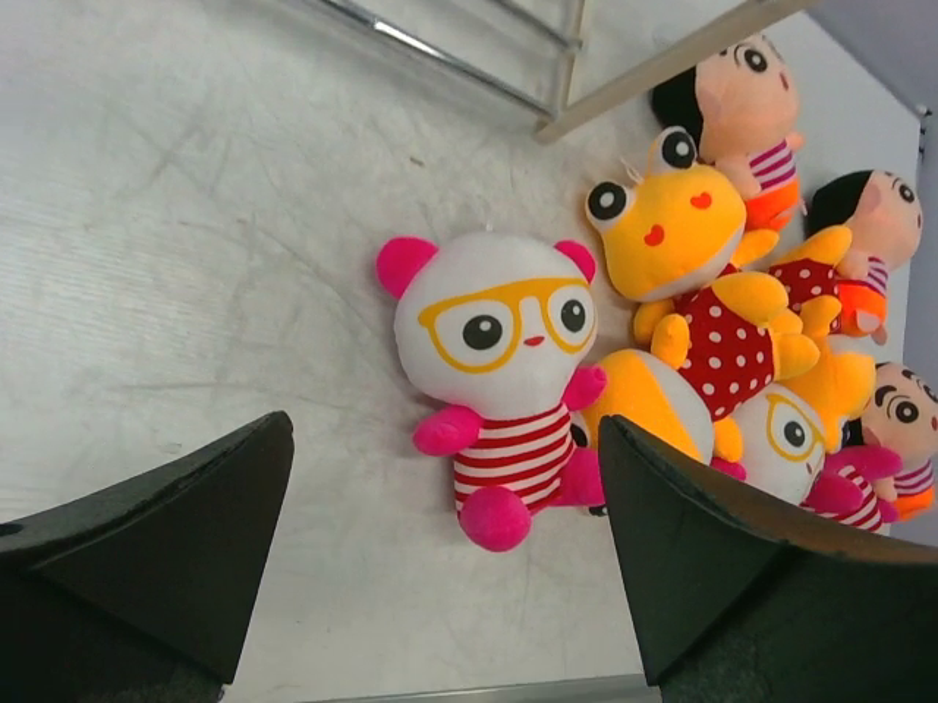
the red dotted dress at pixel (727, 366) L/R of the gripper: right
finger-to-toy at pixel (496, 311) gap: 18.5 cm
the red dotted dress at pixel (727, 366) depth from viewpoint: 40.4 cm
